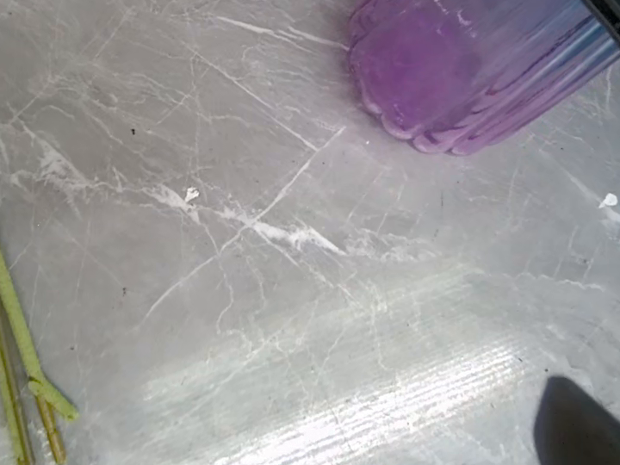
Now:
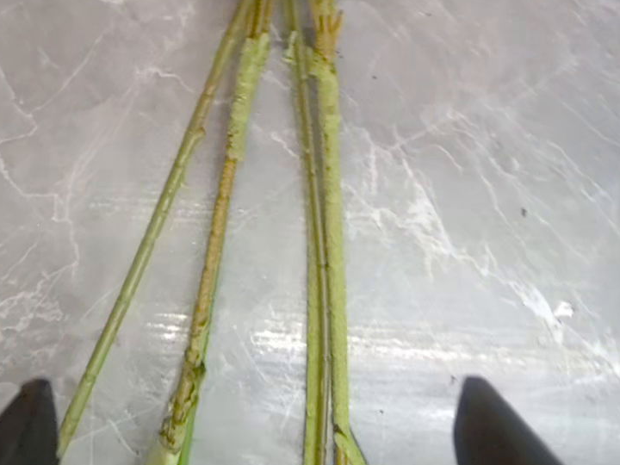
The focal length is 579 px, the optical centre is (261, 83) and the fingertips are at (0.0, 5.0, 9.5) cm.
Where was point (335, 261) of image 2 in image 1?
out of view
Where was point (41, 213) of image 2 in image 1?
out of view
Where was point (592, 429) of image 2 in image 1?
[249, 279]
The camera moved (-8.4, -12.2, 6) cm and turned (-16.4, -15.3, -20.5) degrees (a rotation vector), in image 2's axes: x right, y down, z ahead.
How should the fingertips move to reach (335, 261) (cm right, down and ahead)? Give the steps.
In image 1: out of view, so can't triangulate
Depth ≈ 23.6 cm
Right of the camera ≈ 3.0 cm
Down from the camera ≈ 6.8 cm
Offset = (right, down, depth) - fingertips = (3.0, 6.8, 23.6) - (0.0, 5.0, 9.5) = (3.0, 1.8, 14.1) cm
Between the fingers? no
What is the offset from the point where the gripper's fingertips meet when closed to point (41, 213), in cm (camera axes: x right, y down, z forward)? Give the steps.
In image 1: out of view, so can't triangulate
Depth ≈ 24.5 cm
Right of the camera ≈ -9.3 cm
Down from the camera ≈ 5.2 cm
Offset = (right, down, depth) - fingertips = (-9.3, 5.2, 24.5) - (0.0, 5.0, 9.5) = (-9.3, 0.2, 15.0) cm
Between the fingers? no
